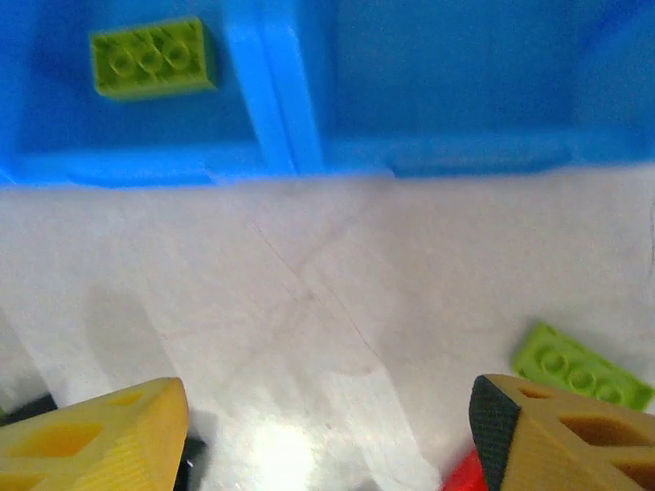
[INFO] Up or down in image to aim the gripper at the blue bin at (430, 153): up
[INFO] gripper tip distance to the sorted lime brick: 20.9 cm
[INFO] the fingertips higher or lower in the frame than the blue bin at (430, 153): lower
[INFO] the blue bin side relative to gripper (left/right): right
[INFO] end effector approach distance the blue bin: 10.2 cm
